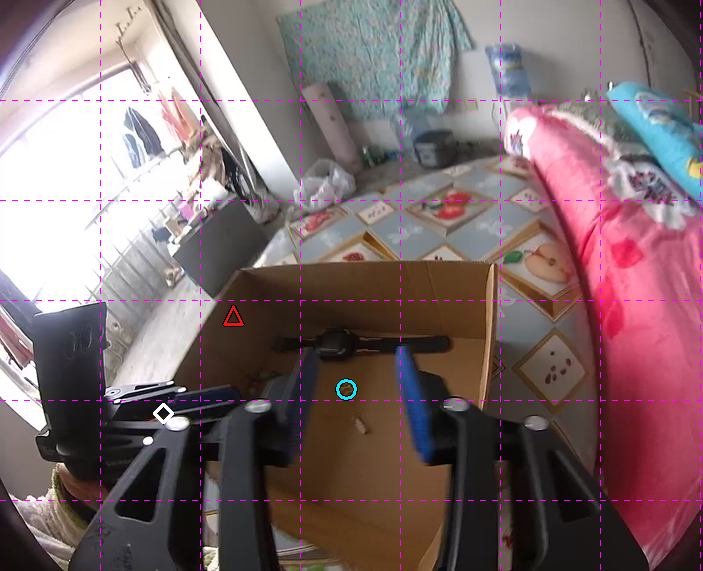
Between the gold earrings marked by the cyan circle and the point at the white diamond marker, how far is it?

Somewhere around 18.8 centimeters.

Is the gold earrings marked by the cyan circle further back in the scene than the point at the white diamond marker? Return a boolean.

true

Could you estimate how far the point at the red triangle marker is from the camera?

About 31.3 centimeters from the camera.

